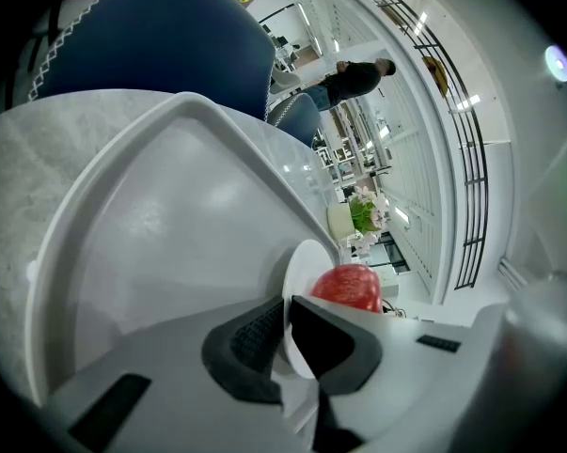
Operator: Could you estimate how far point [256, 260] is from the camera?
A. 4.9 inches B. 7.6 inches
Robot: A.
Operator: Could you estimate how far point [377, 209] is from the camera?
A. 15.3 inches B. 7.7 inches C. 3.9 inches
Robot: A.
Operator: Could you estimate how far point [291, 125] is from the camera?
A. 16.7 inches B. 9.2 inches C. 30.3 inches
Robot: A.
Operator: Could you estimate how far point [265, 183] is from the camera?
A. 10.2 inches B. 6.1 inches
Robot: B.
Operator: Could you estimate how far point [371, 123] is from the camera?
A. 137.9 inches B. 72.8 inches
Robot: B.
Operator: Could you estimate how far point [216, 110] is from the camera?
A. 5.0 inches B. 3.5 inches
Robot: B.
